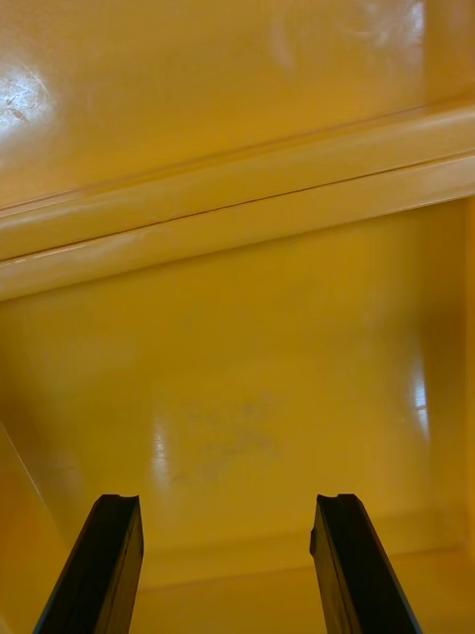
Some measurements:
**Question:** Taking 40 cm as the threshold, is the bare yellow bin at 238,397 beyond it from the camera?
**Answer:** no

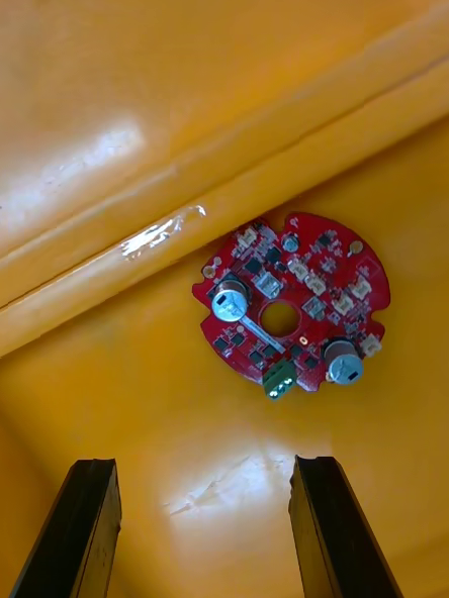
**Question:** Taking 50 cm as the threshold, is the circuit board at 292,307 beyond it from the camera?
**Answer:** no

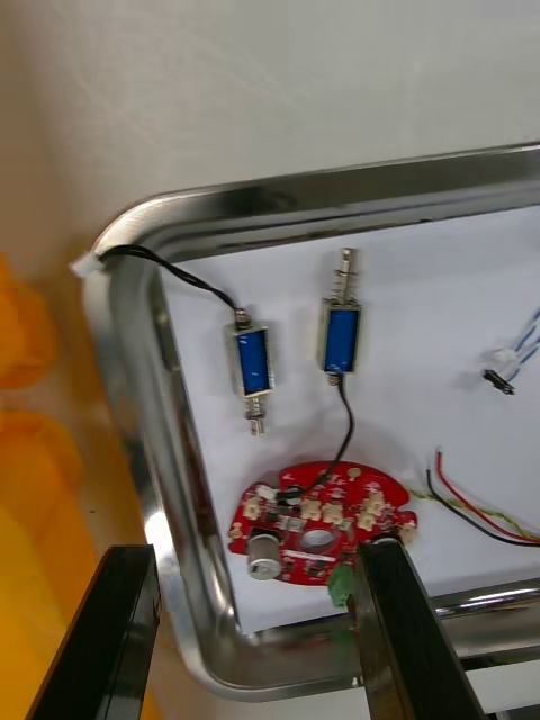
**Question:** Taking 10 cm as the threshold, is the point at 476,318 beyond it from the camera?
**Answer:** yes

